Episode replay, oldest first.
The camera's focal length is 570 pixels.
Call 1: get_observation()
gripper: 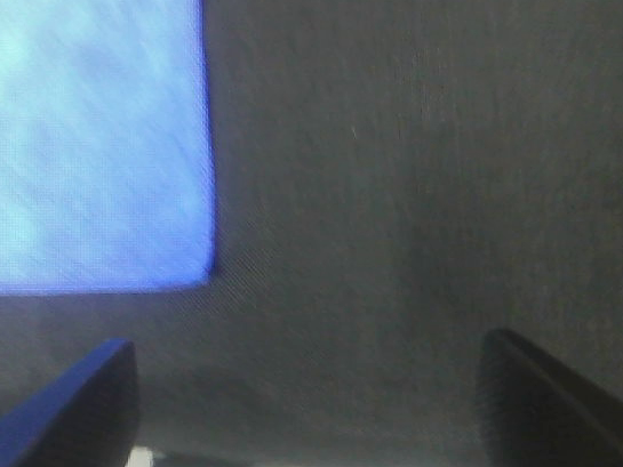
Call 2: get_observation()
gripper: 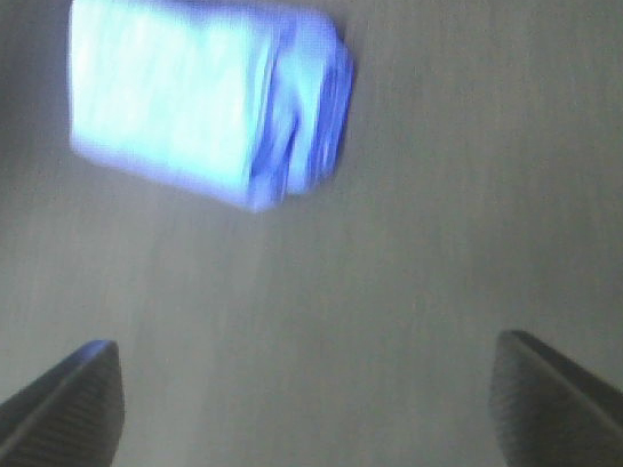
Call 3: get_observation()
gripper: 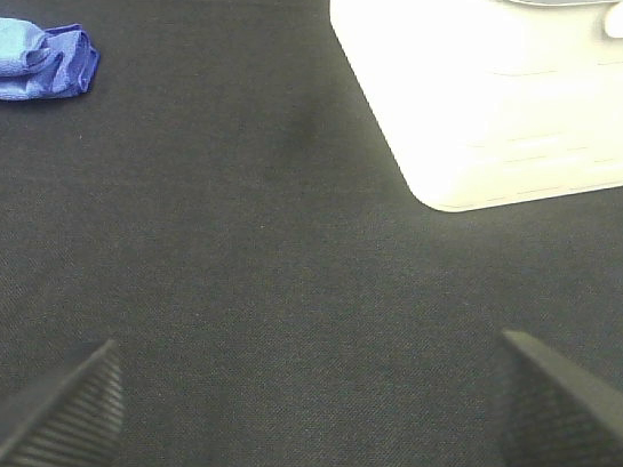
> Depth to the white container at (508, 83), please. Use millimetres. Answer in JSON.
{"result_mm": 334}
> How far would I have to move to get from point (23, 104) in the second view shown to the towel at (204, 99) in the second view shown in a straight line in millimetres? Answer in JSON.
{"result_mm": 178}
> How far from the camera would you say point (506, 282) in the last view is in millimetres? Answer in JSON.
{"result_mm": 411}
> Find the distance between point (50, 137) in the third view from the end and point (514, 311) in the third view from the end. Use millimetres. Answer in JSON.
{"result_mm": 251}
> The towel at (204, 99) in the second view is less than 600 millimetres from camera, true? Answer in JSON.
{"result": true}
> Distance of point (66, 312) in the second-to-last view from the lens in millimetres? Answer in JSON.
{"result_mm": 429}
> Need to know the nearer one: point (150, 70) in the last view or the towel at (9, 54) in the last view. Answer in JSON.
{"result": "towel at (9, 54) in the last view"}
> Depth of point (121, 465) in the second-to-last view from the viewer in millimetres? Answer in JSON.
{"result_mm": 420}
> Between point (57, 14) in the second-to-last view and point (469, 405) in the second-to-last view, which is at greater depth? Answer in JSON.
{"result": "point (57, 14) in the second-to-last view"}
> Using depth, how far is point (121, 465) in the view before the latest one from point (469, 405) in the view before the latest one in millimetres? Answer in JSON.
{"result_mm": 254}
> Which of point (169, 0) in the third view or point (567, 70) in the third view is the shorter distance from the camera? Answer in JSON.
{"result": "point (567, 70) in the third view"}
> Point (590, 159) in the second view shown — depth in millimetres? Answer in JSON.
{"result_mm": 312}
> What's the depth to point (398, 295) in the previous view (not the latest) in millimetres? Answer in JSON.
{"result_mm": 348}
